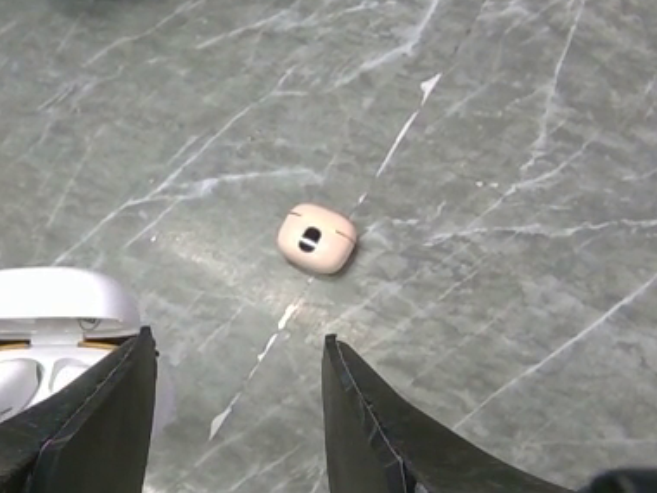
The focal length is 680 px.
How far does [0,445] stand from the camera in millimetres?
82

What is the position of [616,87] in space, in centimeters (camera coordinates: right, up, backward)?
(21.0, 11.7, -52.6)

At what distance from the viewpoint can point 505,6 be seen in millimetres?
560

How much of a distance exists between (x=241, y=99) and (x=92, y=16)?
0.570 ft

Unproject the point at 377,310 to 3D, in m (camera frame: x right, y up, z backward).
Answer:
(0.034, -0.046, -0.487)

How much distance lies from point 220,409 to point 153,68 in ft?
0.975

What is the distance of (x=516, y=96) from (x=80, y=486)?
1.635ft

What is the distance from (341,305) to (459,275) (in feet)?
0.279

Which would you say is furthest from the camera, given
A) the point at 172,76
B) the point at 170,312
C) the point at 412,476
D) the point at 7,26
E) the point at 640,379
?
the point at 7,26

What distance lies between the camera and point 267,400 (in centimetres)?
47.3

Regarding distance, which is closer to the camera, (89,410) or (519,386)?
(89,410)

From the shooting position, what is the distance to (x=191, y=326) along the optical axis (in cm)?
49.7

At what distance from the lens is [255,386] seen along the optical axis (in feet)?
1.565

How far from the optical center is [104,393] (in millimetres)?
105

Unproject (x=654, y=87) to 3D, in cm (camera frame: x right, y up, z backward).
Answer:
(23.6, 11.5, -52.3)

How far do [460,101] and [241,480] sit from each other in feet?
1.062

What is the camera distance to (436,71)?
21.51 inches

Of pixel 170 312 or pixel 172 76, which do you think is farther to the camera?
pixel 172 76

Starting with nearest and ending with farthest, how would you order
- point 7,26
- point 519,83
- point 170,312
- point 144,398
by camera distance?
1. point 144,398
2. point 170,312
3. point 519,83
4. point 7,26

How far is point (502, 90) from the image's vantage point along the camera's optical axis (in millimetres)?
535

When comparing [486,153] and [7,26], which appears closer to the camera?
[486,153]

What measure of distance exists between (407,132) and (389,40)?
84mm

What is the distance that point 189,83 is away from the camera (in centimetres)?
56.8
